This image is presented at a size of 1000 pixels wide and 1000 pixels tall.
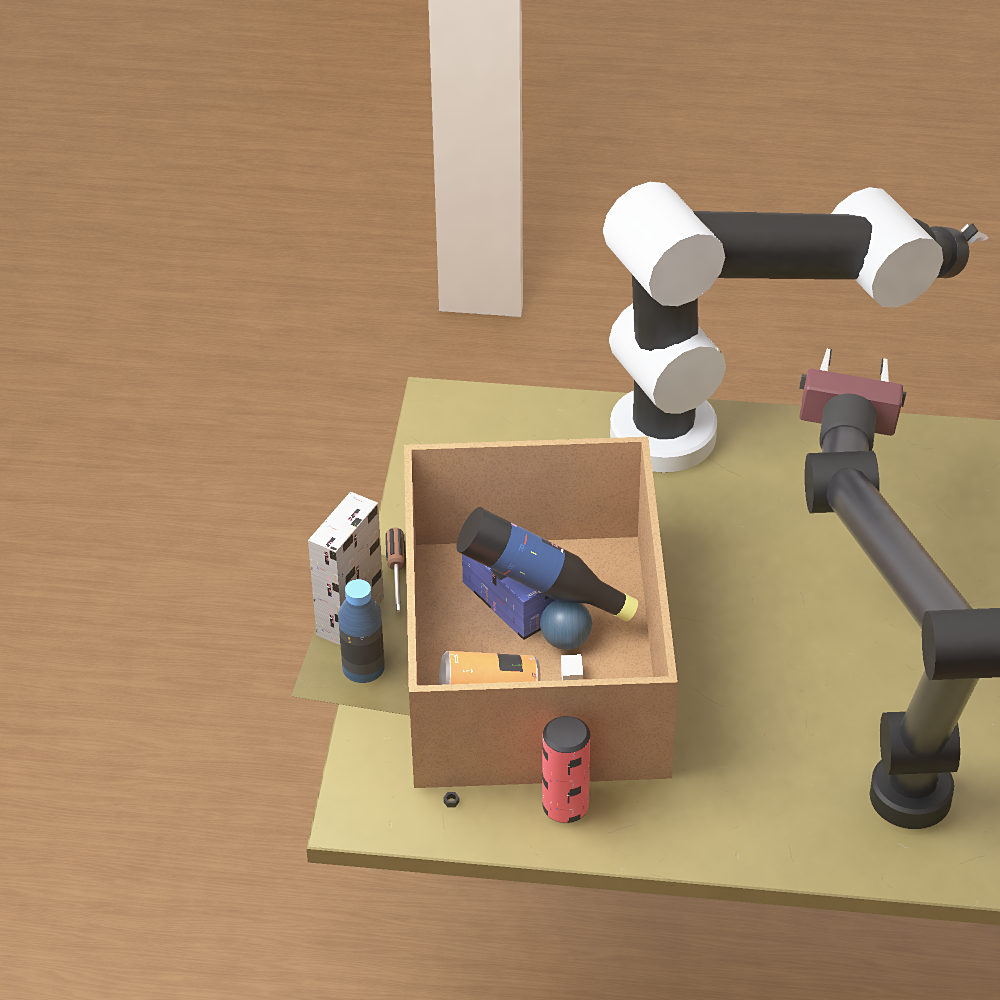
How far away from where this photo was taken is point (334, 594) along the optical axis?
3048 mm

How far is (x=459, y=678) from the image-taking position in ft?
9.57

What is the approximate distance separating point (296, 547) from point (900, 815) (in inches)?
63.65

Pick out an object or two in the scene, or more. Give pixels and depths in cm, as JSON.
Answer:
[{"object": "box", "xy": [344, 559], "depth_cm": 302.0}, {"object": "bottle", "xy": [538, 564], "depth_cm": 301.3}]

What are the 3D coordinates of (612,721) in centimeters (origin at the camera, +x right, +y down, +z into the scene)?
(12.8, 25.1, 288.3)

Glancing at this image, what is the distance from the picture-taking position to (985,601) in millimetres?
3154

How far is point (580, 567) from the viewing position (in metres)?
3.04

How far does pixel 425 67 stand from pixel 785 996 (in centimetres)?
234.3

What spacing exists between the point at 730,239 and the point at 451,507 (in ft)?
1.57

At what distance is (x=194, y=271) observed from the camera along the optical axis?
15.692 ft

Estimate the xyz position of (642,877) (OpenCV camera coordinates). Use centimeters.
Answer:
(16.0, 42.4, 286.0)

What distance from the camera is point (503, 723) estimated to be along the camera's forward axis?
2.88 meters

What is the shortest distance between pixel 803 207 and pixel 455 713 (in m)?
2.28

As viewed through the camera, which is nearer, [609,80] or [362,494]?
[362,494]

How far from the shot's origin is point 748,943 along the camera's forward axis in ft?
12.10

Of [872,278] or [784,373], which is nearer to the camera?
[872,278]

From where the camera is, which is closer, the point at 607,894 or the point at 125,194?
the point at 607,894

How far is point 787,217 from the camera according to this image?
10.385 ft
